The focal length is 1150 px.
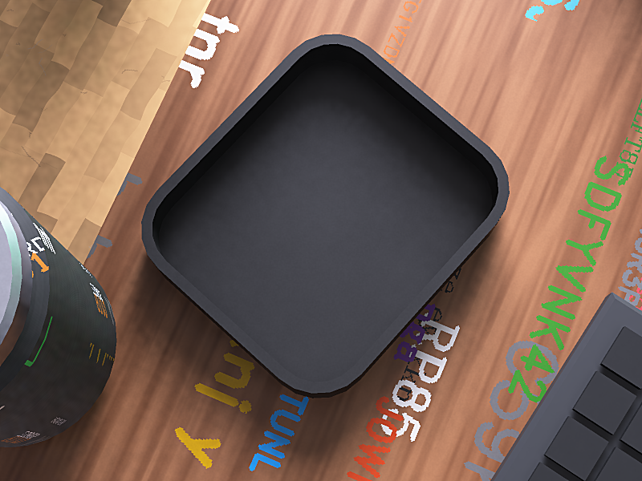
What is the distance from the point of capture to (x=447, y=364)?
0.423 metres

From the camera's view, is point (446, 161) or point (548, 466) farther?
point (446, 161)

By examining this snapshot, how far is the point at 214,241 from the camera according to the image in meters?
0.430

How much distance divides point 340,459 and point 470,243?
9.1cm

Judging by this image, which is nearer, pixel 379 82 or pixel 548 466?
pixel 548 466

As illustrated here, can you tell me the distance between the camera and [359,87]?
444 mm

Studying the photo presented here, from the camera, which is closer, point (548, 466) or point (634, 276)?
point (548, 466)

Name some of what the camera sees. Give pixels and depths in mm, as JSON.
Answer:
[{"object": "tray", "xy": [325, 214], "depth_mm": 432}]

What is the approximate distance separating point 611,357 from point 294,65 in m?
0.157

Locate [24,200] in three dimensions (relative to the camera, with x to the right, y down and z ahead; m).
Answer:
(-0.113, -0.015, 0.438)

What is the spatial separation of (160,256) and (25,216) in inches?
3.68

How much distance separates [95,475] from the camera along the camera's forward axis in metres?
0.415

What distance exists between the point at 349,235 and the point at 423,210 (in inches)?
1.15

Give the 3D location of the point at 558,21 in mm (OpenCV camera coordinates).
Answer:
(93, -86, 452)

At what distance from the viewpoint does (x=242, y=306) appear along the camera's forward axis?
42.5 centimetres

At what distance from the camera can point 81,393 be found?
38.9 cm

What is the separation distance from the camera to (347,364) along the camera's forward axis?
0.420 metres

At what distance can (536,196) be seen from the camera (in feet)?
1.432
